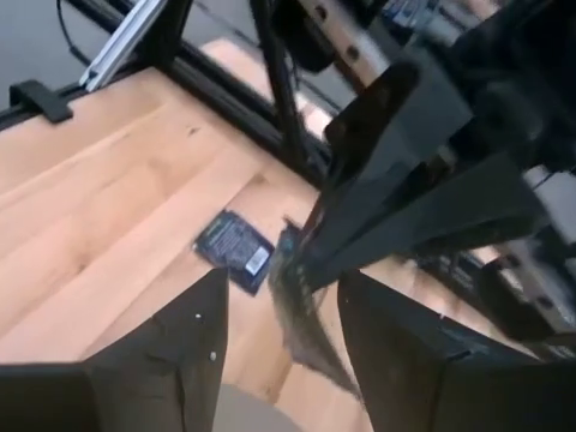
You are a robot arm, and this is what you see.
What's the depth of point (78, 143) in this frame, in cm? Round it.
36 cm
Does point (364, 99) fall at a range of less than 30 cm from the camera? Answer yes or no.
yes
Is the distance from the camera to point (288, 185) greater than the distance to point (265, 309)? Answer yes or no.
yes
From the camera's point of view, which is nearer: point (469, 298) or point (66, 249)?
point (66, 249)
What's the z-distance of point (541, 238) from the camera, in cm? Round it.
15 cm
Can you measure point (66, 249) to point (541, 238), in cm? Round it.
31 cm
